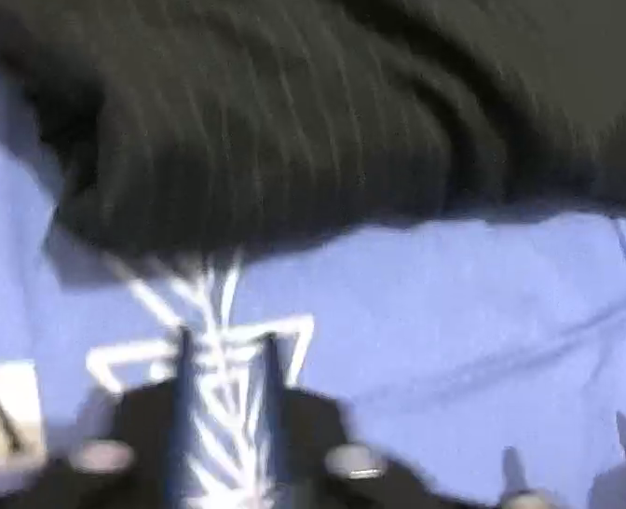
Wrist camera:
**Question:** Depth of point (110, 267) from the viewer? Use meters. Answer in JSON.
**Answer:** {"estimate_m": 0.205}

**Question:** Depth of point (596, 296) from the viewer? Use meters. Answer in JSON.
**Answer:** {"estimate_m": 0.289}

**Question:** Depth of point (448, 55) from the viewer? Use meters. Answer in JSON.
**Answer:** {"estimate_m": 0.218}

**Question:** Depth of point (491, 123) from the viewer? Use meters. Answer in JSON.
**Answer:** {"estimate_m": 0.229}

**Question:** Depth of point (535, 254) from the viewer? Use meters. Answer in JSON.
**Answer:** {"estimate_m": 0.283}

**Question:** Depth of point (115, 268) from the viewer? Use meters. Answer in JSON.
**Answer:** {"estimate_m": 0.205}

